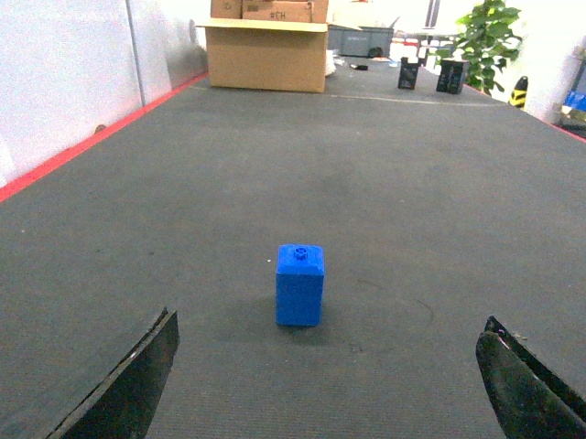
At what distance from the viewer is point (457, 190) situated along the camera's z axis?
698 millimetres

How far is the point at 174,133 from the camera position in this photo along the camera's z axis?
923mm

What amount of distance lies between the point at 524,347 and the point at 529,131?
1245mm

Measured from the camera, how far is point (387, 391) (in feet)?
1.033

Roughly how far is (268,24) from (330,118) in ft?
1.485

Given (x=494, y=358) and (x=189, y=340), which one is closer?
(x=494, y=358)

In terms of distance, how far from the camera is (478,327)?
0.384 meters

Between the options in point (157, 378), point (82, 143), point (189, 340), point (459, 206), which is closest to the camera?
point (157, 378)

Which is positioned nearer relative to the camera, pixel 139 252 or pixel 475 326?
pixel 475 326

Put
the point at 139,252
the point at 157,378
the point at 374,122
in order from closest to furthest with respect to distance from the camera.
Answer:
the point at 157,378, the point at 139,252, the point at 374,122

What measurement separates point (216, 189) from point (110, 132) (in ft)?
1.501

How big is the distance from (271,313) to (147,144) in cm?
62.7

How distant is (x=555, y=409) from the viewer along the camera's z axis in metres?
0.074

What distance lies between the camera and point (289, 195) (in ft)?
2.106

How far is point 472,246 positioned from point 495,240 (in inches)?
1.86

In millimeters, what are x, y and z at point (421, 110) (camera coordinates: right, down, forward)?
(420, -414, 1283)

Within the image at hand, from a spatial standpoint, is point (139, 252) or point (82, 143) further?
point (82, 143)

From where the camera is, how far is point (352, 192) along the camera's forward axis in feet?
2.184

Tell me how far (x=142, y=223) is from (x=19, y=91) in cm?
38.9

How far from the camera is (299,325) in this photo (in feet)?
1.225

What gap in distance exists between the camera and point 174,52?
4.623 feet

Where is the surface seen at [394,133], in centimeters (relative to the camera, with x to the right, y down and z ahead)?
(25.5, -26.3, 101.2)

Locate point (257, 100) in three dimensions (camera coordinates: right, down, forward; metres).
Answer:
(-0.153, -0.452, 1.293)
